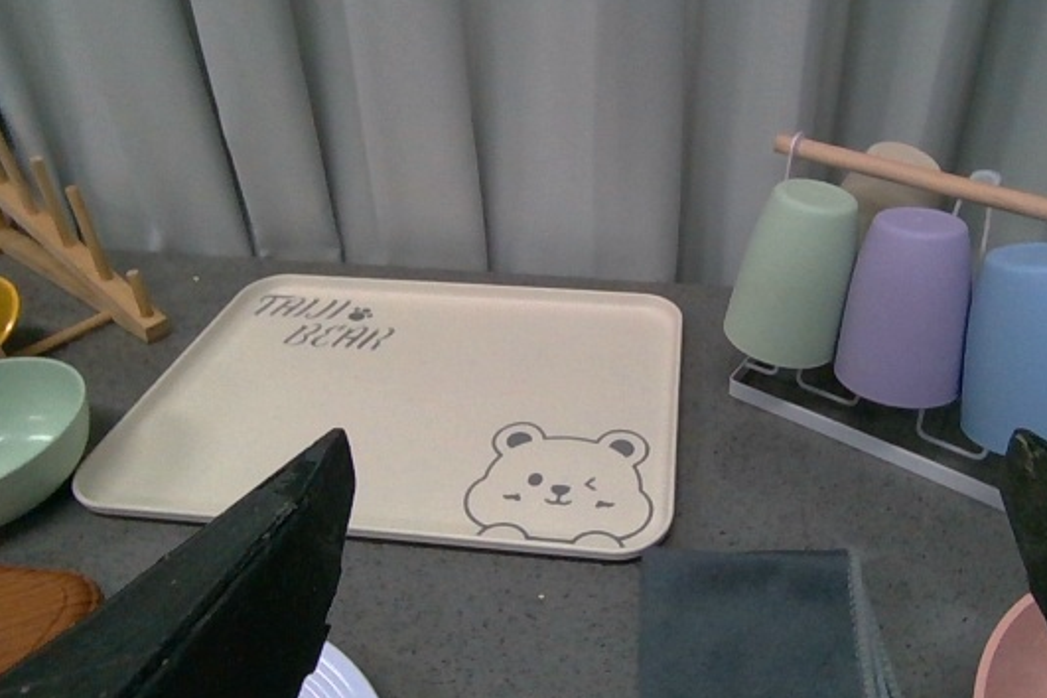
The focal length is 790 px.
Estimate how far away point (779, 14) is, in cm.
59.2
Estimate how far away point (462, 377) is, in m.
0.586
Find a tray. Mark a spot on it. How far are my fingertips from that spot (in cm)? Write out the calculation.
Where the fingertips would meet: pixel (660, 451), depth ≈ 10.0 cm
Tray: pixel (422, 385), depth ≈ 57.9 cm
Forward = object depth − fingertip depth = 57.9 − 10.0 = 47.9 cm
Right of the fingertips ≈ -13.7 cm
Down from the fingertips ≈ 5.9 cm
Straight-line distance = √(forward² + right² + down²) = √(47.9² + (-13.7)² + 5.9²) = 50.2 cm
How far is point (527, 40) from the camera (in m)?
0.614
